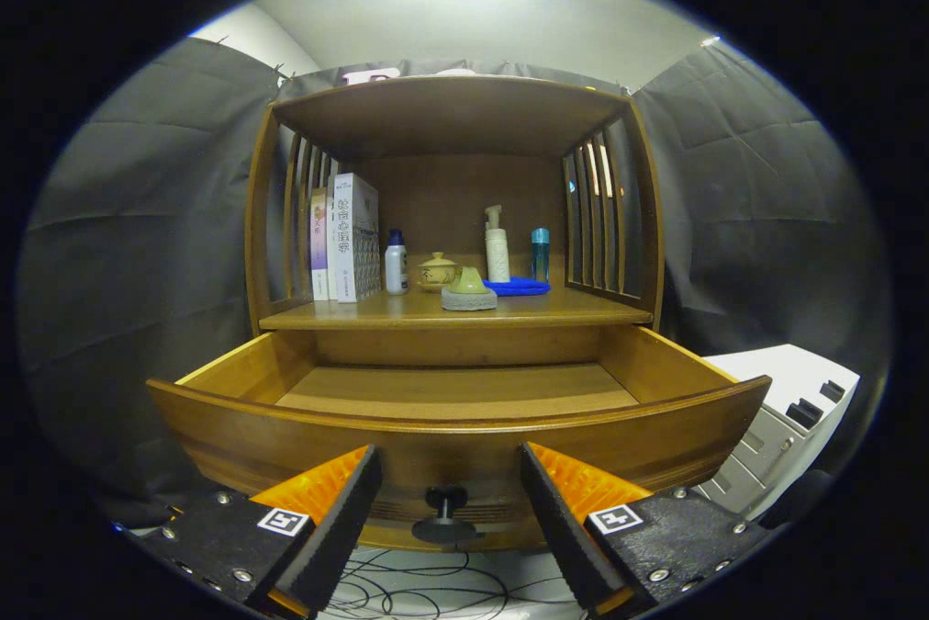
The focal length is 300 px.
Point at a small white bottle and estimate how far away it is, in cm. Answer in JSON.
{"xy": [397, 253], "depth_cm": 54.0}
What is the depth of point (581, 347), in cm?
46.6
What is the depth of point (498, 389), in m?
0.406
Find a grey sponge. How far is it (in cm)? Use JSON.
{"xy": [458, 300], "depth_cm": 39.6}
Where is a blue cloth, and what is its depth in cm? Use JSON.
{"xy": [519, 287], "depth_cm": 52.3}
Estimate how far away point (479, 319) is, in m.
0.352
